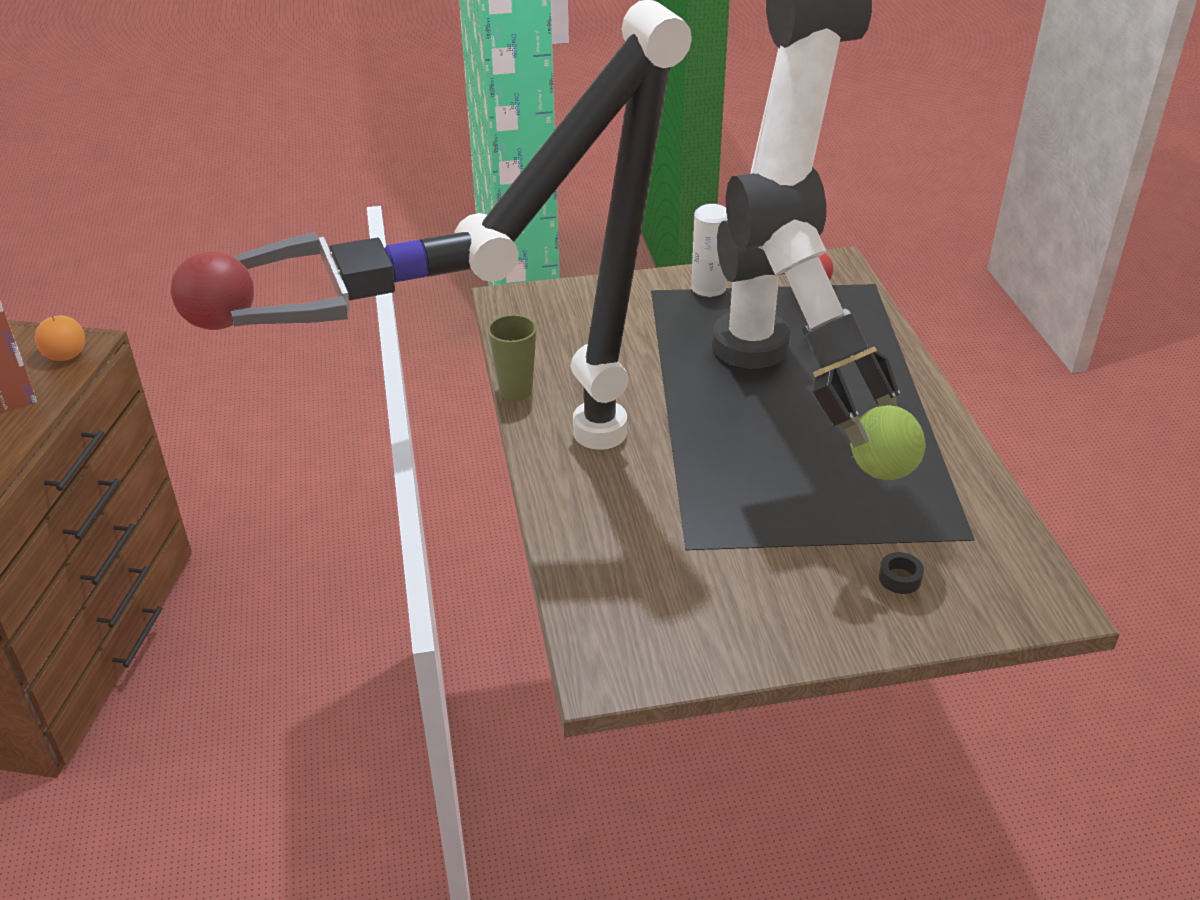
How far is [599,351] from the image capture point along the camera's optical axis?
1.556 meters

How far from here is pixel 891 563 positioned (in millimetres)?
1458

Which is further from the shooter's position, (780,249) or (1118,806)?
(1118,806)

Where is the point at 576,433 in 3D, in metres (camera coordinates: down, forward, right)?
(-0.021, 1.639, -0.031)

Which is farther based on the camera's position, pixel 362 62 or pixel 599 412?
pixel 362 62

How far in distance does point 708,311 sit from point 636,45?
604 mm

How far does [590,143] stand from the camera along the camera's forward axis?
1.360 metres

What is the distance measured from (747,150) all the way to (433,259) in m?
2.865

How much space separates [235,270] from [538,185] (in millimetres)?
329

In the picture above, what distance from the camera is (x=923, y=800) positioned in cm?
216.0

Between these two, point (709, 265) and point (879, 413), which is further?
point (709, 265)

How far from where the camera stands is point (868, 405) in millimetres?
1704

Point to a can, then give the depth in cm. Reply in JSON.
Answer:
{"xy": [706, 252], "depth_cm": 185.8}

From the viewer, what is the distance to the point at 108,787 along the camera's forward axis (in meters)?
2.192

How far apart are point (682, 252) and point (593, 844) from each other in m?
1.606

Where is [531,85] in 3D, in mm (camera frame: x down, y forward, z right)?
(-789, 2733, -148)

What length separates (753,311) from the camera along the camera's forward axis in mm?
1730

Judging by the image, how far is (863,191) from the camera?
382.1 centimetres
